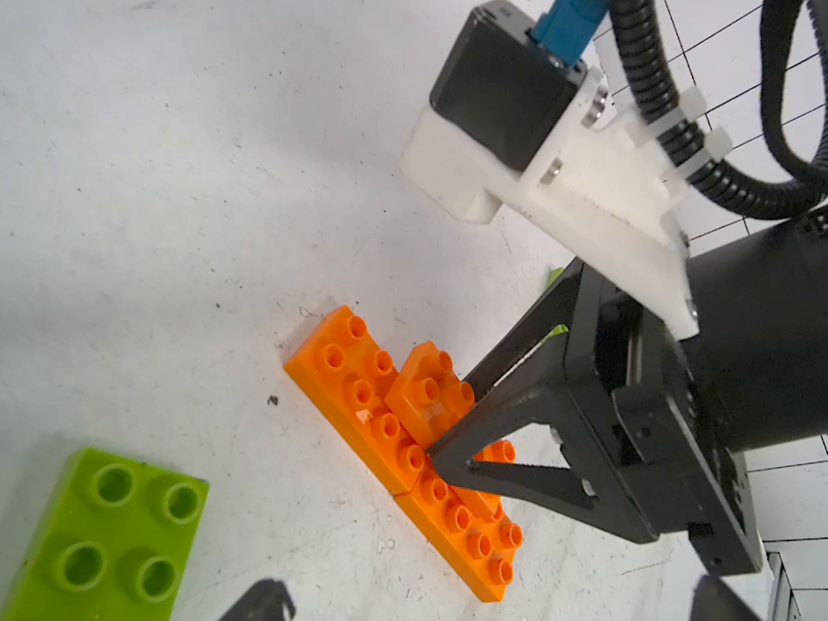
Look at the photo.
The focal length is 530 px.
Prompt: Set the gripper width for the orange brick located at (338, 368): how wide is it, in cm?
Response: 2.8 cm

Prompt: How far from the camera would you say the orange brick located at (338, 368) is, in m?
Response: 0.183 m

